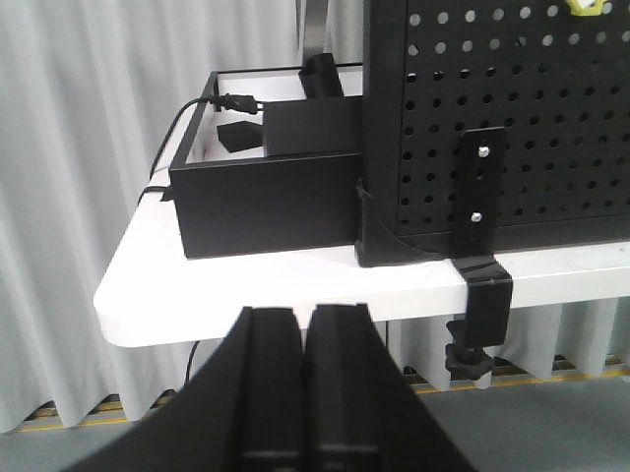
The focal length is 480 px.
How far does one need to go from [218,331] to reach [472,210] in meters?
0.185

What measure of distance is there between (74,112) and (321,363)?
1.012m

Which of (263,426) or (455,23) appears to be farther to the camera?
(455,23)

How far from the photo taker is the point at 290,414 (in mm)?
78

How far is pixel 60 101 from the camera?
941 millimetres

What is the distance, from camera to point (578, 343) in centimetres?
134.5

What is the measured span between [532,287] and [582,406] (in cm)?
121.3

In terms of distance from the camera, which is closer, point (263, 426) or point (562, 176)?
point (263, 426)

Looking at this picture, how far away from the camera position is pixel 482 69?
287 millimetres

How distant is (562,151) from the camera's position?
1.030 ft

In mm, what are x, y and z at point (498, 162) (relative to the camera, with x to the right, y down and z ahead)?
(124, -33, 310)

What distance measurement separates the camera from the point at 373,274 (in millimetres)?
335

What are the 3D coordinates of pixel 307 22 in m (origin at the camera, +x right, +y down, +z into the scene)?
(0.005, -0.275, 0.697)

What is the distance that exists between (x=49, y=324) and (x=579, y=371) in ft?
4.586

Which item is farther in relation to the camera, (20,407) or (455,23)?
(20,407)

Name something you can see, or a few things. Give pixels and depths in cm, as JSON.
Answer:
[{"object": "clamp", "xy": [482, 296], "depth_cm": 31.8}, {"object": "black box", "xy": [267, 202], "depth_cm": 34.6}]

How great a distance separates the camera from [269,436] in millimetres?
73

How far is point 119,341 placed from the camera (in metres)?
0.315
